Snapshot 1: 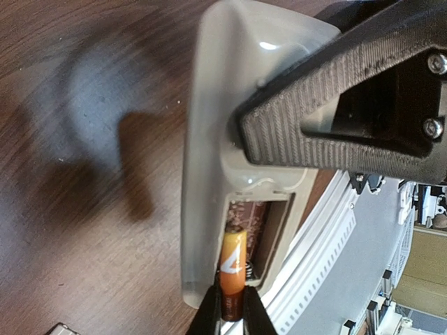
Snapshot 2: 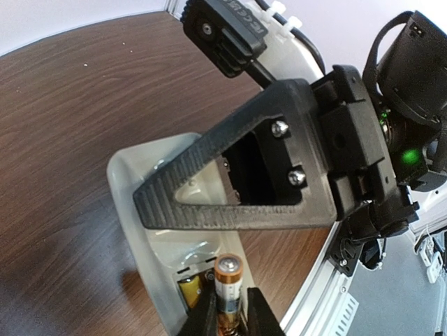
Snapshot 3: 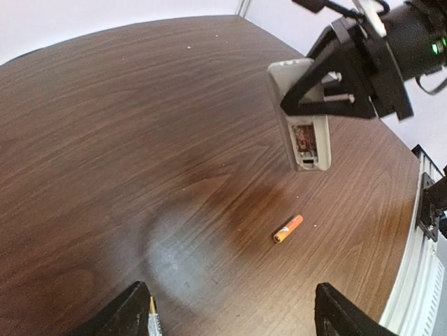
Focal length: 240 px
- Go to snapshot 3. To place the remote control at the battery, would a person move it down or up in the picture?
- Down
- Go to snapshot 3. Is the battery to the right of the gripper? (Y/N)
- Y
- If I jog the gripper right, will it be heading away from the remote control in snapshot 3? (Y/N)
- N
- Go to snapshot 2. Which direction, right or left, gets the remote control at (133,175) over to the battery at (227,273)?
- Right
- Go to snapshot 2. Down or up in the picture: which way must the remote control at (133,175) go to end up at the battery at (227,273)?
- Down
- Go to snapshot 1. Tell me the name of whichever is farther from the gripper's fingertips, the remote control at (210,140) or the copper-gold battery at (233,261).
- The remote control
